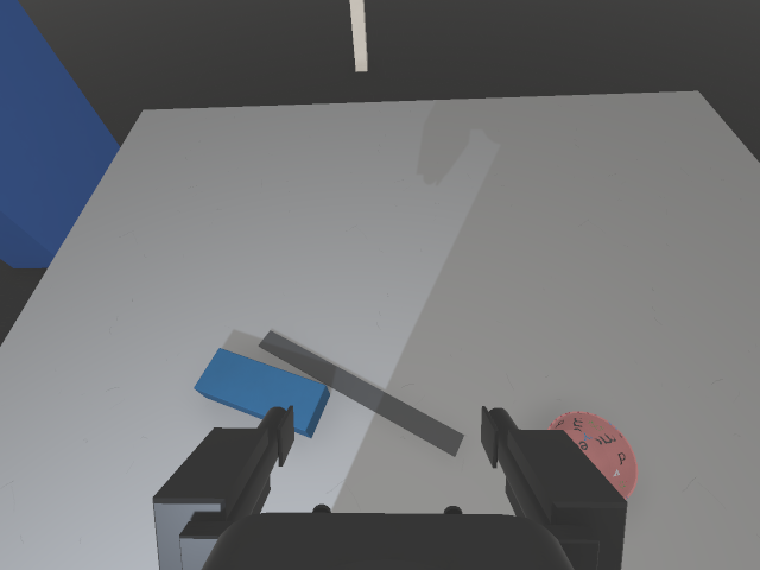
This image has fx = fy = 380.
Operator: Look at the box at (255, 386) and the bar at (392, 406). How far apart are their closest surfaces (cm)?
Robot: 0.8
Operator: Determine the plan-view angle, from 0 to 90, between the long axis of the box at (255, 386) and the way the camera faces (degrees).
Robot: 67
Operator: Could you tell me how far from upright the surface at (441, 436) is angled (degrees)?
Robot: 90
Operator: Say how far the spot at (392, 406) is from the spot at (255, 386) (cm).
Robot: 14.9
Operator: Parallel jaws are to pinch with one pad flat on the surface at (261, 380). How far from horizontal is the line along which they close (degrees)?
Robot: 90
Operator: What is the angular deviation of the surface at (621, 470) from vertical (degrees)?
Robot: 26
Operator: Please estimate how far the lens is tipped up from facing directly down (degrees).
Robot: 34
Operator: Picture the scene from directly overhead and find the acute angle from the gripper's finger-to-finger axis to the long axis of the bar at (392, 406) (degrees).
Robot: 29
